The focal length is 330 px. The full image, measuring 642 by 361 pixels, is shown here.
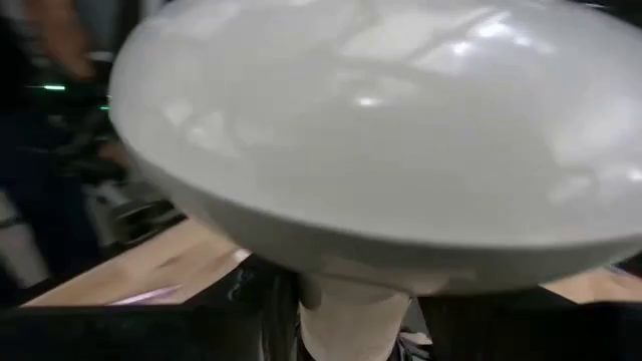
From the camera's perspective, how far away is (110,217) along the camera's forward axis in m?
0.40

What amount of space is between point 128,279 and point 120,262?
0.03 metres

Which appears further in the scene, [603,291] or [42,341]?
[603,291]

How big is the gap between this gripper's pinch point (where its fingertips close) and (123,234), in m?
0.41

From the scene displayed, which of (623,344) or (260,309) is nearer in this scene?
(623,344)

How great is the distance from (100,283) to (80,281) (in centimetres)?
2.3

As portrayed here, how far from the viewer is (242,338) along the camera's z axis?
1.93 inches

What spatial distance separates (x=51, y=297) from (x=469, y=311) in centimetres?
44.9

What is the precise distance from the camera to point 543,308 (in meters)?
0.06

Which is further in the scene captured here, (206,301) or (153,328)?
(206,301)

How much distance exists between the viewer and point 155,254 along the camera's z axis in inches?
16.77

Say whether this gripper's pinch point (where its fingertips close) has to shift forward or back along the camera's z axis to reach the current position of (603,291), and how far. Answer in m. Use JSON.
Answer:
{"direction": "forward", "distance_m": 0.364}

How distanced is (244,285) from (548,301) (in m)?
0.06

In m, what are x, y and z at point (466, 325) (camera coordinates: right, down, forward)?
(0.030, 0.030, 0.069)

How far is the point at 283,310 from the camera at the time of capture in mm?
74

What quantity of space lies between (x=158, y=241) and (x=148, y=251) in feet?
0.07

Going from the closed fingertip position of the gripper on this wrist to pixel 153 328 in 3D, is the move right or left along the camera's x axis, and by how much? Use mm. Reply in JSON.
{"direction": "left", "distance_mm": 29}

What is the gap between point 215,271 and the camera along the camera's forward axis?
0.41 metres

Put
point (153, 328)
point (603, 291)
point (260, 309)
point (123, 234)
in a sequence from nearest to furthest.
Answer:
point (153, 328) < point (260, 309) < point (123, 234) < point (603, 291)

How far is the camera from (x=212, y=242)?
458mm

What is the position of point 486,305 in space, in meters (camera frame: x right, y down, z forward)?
(0.031, 0.024, 0.062)

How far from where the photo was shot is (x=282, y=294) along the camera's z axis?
0.07 metres

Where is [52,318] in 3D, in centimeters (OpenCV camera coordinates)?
(-2.9, 1.5, 3.4)

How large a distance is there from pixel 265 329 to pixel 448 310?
0.142 ft

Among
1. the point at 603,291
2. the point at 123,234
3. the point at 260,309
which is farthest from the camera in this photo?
the point at 603,291

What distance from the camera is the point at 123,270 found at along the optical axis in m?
0.40

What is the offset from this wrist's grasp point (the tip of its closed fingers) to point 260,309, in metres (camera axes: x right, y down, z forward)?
(-0.022, 0.004, -0.052)
